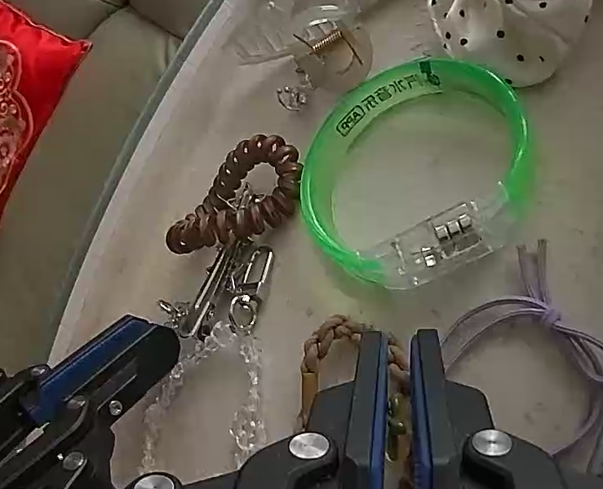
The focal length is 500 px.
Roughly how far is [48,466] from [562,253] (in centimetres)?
15.5

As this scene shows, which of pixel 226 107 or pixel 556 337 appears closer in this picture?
pixel 556 337

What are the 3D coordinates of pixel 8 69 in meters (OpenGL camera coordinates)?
(-0.501, 0.275, -0.696)

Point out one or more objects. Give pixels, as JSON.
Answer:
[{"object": "purple cord", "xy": [535, 323]}, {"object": "braided bracelet", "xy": [324, 351]}]

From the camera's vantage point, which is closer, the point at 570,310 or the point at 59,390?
the point at 570,310

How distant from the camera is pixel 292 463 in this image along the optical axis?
7.4 centimetres

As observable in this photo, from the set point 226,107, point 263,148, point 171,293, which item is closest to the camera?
point 263,148

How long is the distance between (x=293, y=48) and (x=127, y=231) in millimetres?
111

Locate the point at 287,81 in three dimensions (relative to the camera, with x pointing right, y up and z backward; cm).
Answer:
(-0.8, 7.1, -21.3)

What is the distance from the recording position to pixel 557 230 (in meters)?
0.124

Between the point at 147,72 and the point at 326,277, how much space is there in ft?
1.399

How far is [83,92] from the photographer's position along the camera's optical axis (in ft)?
2.013

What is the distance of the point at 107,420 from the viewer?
14.8cm

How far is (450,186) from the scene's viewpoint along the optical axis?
148 millimetres

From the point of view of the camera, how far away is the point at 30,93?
0.703m

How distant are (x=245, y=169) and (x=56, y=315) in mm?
111

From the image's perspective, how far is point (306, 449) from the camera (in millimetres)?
78

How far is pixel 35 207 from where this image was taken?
60.3 cm
